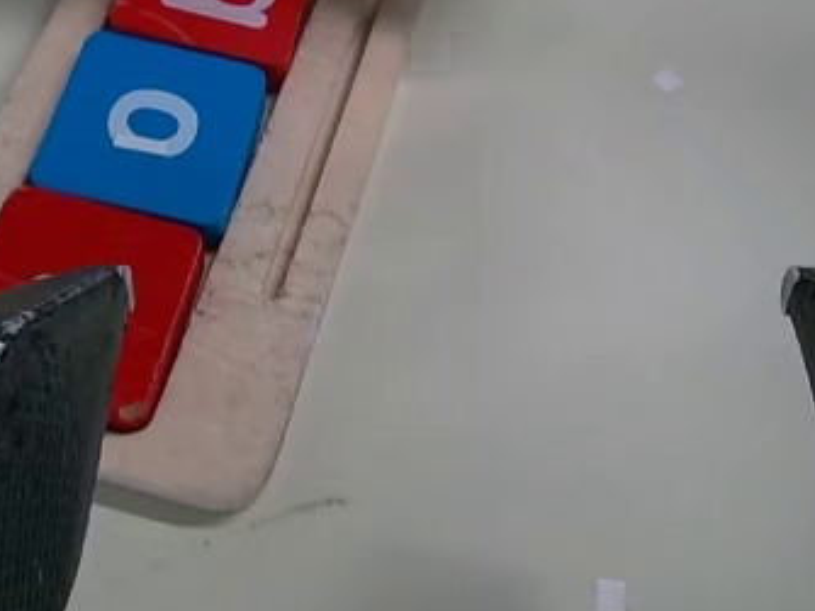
If the robot shifts sideways to the camera's left, does it go away from or toward the blue tile at (x=154, y=130)? -> Toward.
After mirroring the image left-to-right, is the blue tile at (x=154, y=130) on the left or right side? -> Right.
